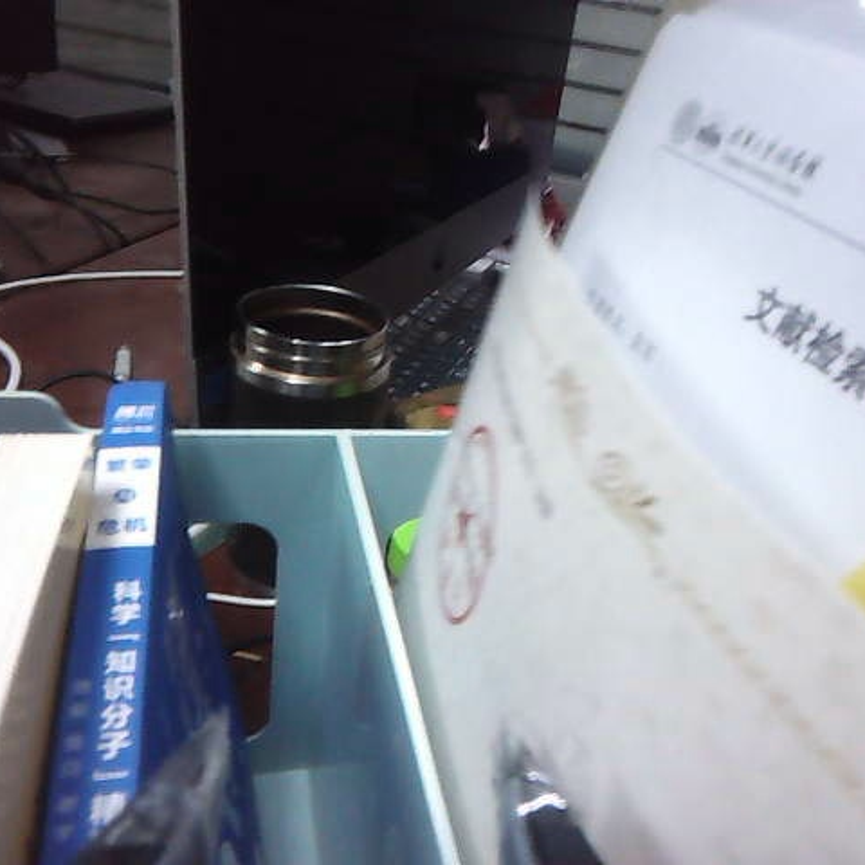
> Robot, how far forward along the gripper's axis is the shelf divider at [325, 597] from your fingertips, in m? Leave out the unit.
0.163
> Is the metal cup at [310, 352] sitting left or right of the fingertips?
left
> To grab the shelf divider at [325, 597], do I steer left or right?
left
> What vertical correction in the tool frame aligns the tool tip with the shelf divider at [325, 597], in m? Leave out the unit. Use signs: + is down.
0.114
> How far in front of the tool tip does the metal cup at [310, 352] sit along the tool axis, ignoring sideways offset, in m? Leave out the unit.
0.291
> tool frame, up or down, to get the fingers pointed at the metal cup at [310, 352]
down
